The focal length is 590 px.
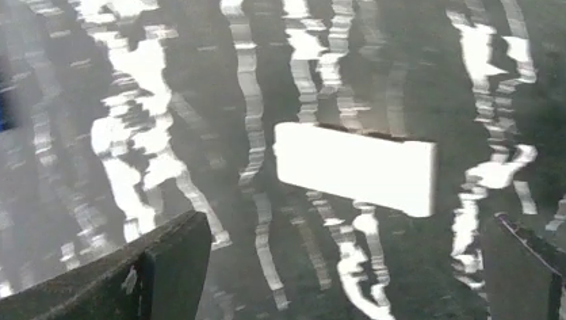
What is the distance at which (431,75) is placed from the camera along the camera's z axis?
18.5 centimetres

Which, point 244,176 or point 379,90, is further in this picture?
point 244,176

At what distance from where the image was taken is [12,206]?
387 millimetres

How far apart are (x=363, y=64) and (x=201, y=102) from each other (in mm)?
83

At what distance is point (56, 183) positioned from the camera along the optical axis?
346mm

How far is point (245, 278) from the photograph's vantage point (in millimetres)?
273

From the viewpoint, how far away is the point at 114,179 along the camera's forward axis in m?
0.311

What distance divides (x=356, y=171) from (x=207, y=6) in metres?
0.087

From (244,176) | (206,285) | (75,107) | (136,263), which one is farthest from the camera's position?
(75,107)

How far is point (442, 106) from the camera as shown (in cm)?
18.5

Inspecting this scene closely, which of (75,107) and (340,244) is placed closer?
(340,244)

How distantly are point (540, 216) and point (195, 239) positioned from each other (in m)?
0.106

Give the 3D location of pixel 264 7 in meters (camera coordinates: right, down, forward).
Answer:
(-0.006, -0.056, 0.218)

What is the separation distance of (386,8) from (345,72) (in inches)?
1.10

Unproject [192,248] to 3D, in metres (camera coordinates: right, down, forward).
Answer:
(-0.021, 0.021, 0.143)

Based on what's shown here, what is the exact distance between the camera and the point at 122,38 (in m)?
0.273

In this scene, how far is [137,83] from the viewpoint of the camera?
27.7 centimetres

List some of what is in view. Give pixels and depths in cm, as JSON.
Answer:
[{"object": "loose battery cover", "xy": [355, 168], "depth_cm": 21.5}]
